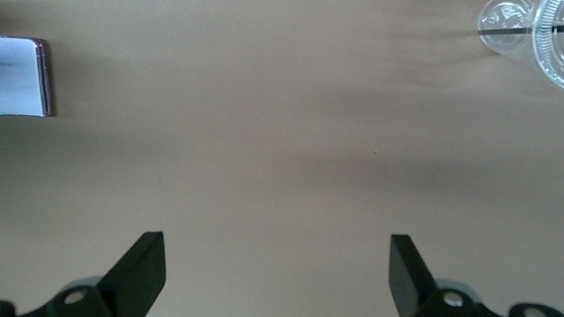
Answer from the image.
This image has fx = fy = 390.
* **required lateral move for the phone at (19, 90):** left
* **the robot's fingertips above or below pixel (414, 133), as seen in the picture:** below
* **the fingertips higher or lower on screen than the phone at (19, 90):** lower
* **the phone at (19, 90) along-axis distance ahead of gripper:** 257 millimeters
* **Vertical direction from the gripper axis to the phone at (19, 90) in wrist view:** up
